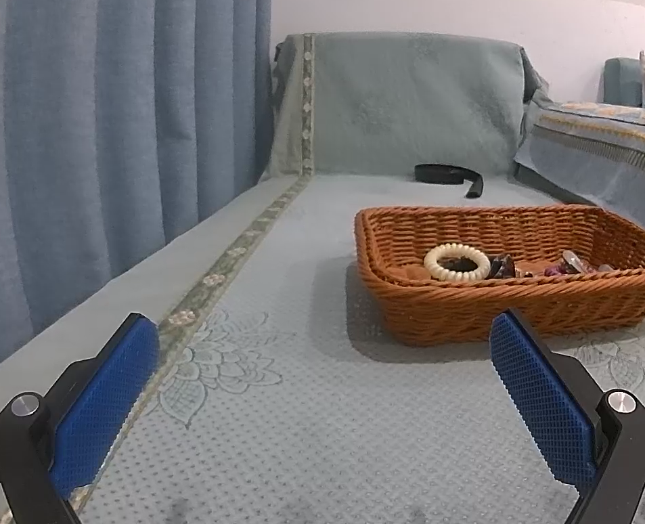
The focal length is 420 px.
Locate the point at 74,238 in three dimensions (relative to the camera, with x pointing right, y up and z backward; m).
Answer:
(-0.319, 0.020, -0.467)

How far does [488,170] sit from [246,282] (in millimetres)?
958

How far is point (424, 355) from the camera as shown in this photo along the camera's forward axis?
0.288m

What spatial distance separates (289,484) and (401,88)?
1174 mm

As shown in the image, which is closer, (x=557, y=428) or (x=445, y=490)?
(x=557, y=428)

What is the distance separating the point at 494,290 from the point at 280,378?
15.0cm

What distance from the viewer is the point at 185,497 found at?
0.174m

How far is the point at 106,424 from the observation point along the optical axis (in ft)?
0.268

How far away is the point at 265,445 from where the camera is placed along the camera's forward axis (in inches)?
8.38

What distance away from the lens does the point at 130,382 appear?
0.096m

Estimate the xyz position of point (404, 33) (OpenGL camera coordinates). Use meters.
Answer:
(0.260, 0.706, -1.142)

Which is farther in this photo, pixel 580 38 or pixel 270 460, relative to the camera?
pixel 580 38

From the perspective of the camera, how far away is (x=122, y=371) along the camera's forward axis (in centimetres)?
9.3

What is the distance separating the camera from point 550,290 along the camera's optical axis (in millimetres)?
246

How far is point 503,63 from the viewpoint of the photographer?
43.88 inches

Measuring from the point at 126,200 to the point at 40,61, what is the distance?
282 millimetres

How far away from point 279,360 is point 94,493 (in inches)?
6.29

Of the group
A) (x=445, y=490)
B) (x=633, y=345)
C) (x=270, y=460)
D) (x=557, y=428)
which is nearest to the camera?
(x=557, y=428)

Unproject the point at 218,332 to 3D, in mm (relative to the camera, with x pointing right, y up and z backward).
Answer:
(-83, -58, -327)

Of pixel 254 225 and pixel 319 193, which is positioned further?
pixel 319 193

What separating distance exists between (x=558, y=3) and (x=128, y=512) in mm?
1710

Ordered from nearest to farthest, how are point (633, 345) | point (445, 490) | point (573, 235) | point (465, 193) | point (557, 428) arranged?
1. point (557, 428)
2. point (445, 490)
3. point (633, 345)
4. point (573, 235)
5. point (465, 193)

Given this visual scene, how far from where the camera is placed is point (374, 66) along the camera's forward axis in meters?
1.150
